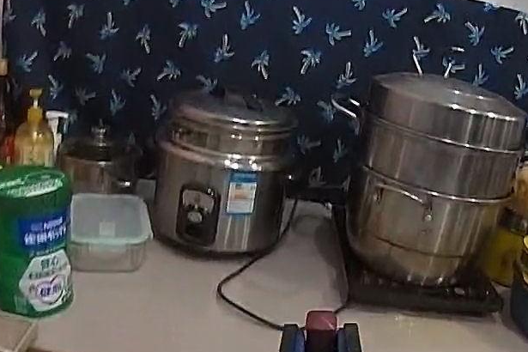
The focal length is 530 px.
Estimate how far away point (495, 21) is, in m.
1.061
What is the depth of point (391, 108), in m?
0.803
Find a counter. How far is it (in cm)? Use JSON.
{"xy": [180, 321], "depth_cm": 71.7}
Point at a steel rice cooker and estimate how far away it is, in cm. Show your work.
Position in the image: (223, 183)
Opposite edges: (158, 167), (286, 184)
Span in the image = sqrt((286 - 158)^2 + (184 - 167)^2) = 129 px
Real span: about 22.2 cm
Distance = focal length * real span / span in the image = 530 * 22.2 / 129 = 91.2 cm
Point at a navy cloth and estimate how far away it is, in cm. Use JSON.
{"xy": [302, 28], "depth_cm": 104.0}
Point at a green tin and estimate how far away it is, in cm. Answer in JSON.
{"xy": [28, 240], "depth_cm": 59.6}
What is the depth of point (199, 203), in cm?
85.0
